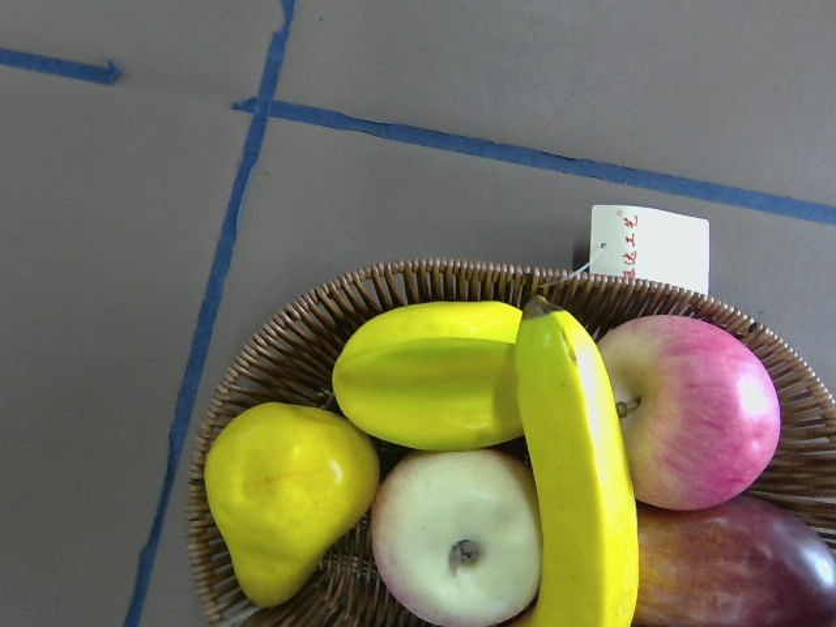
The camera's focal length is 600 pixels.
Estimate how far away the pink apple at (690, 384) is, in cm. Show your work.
Actual size ~ 7.8 cm
Opposite edges: (673, 314), (720, 502)
Size in pixels = sqrt((720 - 673)**2 + (502 - 314)**2) = 194 px
Depth = focal length * actual size / size in pixels = 600 * 7.8 / 194 = 24.1 cm
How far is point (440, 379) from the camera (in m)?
0.255
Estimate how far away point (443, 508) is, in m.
0.243
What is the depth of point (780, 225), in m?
0.328
